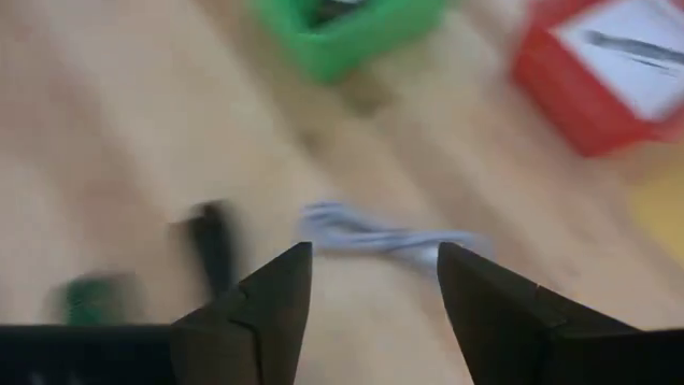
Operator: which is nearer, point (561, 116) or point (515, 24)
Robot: point (561, 116)
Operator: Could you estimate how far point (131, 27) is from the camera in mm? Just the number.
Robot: 248
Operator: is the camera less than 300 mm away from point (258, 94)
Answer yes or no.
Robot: Yes
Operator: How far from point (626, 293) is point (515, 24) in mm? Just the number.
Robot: 217
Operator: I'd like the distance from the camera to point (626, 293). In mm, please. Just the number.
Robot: 214
